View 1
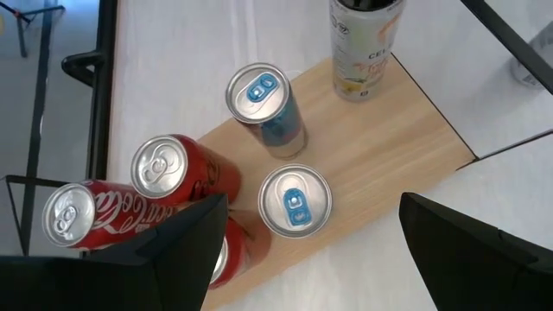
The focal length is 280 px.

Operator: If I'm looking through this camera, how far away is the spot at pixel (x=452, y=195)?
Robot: 33.9 centimeters
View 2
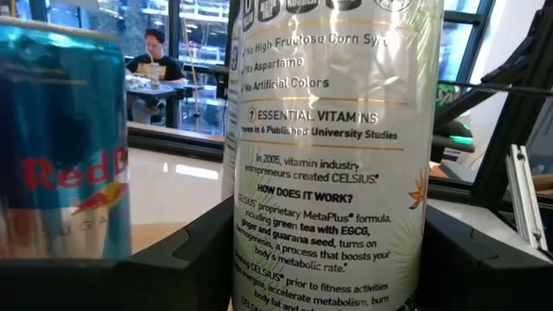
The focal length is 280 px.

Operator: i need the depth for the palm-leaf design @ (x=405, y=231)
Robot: 6.5 centimeters
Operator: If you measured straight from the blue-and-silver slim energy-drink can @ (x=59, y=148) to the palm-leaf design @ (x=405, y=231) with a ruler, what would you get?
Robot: 12.3 centimeters
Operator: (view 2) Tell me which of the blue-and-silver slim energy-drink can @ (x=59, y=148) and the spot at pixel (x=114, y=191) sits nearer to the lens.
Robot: The blue-and-silver slim energy-drink can @ (x=59, y=148)
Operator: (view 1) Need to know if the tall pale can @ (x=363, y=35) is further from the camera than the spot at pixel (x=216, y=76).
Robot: No
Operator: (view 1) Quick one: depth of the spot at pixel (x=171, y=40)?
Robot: 46.6 centimeters
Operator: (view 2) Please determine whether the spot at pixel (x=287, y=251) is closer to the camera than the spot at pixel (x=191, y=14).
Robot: Yes
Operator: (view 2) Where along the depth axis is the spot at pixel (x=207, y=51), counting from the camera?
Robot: 310.2 centimeters
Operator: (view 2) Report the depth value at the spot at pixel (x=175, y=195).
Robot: 36.1 centimeters
